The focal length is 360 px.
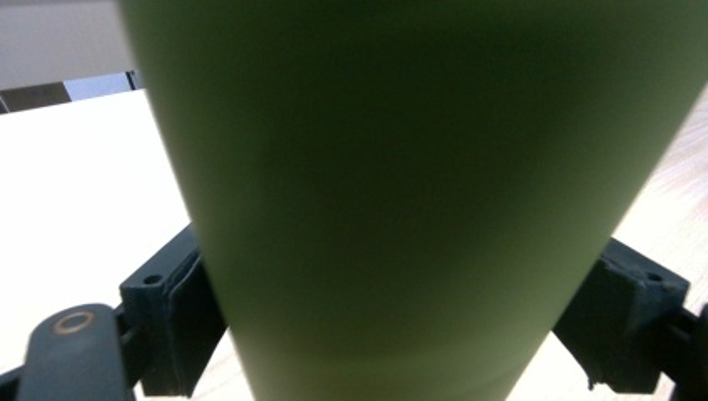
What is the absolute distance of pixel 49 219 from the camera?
0.216 meters

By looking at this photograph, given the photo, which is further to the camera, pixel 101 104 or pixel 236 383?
pixel 101 104

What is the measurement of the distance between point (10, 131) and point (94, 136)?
0.234ft

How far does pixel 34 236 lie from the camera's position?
20.4cm

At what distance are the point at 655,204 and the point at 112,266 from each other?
33.4 centimetres

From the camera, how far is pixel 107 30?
1.246m

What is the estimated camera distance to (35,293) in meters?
0.174

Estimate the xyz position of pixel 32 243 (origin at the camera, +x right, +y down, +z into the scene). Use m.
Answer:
(-0.179, 0.024, 0.200)

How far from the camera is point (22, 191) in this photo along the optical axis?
0.776ft

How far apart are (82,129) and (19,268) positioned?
16.4 centimetres

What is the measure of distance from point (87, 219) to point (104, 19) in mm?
1366

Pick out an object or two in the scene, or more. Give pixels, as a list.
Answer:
- green bottle [409, 192]

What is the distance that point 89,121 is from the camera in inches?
12.57

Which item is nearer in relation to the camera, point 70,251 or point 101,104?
point 70,251

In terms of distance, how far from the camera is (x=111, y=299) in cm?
17.2

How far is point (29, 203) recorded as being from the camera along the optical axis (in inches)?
8.96

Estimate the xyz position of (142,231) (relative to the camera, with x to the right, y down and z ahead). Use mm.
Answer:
(-123, 18, 209)

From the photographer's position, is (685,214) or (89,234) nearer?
(89,234)
